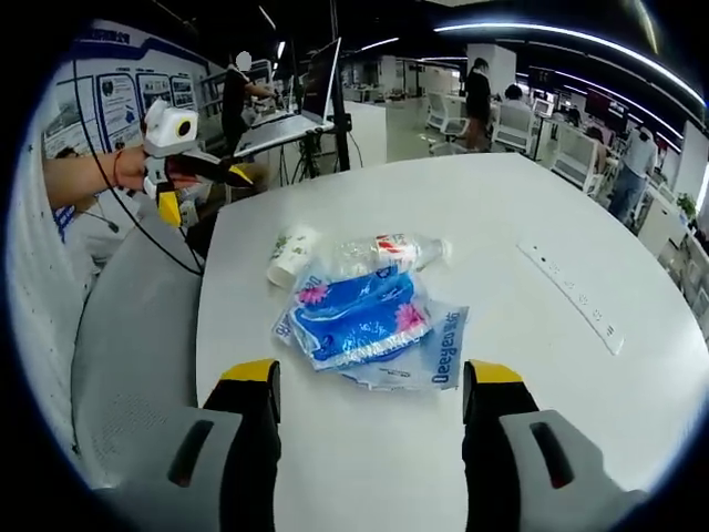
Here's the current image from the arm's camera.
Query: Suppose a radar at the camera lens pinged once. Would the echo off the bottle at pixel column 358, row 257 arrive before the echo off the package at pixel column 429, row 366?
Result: No.
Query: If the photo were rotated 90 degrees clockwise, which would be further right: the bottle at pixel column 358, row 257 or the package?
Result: The bottle.
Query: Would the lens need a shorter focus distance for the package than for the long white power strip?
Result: Yes.
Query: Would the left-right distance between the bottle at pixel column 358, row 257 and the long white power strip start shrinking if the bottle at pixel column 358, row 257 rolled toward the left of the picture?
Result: No.
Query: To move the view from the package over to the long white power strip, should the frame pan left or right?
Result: Right.
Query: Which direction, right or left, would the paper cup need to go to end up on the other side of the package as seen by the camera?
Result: Right.
